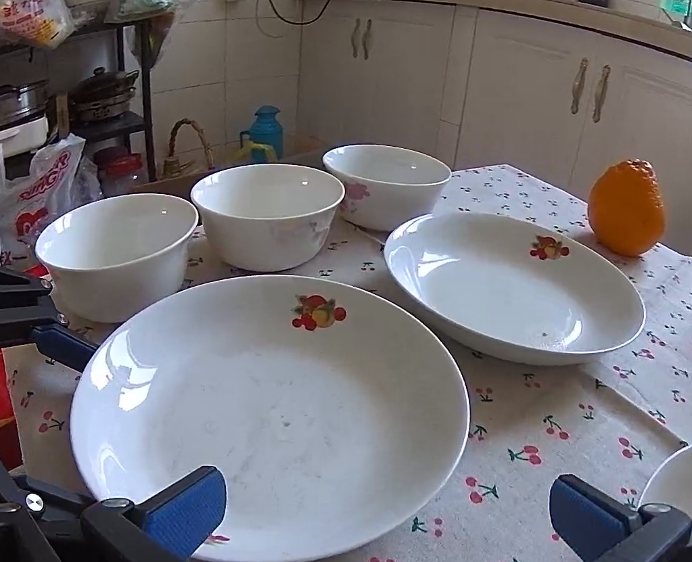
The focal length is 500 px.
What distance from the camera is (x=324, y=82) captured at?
1838mm

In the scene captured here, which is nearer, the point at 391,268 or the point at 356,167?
the point at 391,268

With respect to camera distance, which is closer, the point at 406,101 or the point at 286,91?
the point at 406,101

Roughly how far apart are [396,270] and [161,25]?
1.282m

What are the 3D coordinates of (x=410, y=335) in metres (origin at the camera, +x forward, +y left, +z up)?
(0.263, -0.034, -0.029)

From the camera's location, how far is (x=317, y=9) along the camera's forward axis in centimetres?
171.1

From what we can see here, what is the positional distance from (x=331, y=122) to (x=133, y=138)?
2.409 feet

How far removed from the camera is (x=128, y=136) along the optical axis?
1.613m

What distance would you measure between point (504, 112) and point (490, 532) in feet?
4.104

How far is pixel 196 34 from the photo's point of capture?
1.625 metres

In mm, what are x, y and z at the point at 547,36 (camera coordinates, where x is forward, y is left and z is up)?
(1071, -473, 621)

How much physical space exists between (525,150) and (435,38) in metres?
0.446

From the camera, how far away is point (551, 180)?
3.913 ft

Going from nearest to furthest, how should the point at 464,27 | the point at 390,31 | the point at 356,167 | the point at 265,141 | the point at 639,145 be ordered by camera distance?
1. the point at 356,167
2. the point at 639,145
3. the point at 464,27
4. the point at 390,31
5. the point at 265,141

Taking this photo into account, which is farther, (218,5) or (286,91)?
(286,91)

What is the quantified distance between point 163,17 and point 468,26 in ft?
2.726

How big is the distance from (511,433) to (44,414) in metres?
0.251

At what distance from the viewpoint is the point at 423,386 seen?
9.45 inches

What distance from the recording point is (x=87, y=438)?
0.189 m

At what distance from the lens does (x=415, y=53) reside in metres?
1.432

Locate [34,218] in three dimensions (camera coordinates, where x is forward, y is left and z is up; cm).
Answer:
(109.1, 78.3, 18.6)

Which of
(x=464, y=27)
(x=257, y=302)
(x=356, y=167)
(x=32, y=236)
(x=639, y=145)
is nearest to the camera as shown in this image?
(x=257, y=302)

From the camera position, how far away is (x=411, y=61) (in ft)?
4.793
